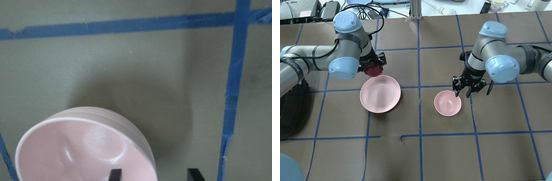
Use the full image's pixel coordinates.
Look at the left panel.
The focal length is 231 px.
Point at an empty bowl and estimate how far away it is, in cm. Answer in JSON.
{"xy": [72, 163], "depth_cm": 24.3}
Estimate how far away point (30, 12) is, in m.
0.189
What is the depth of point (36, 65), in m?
0.210
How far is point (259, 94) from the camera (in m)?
0.191
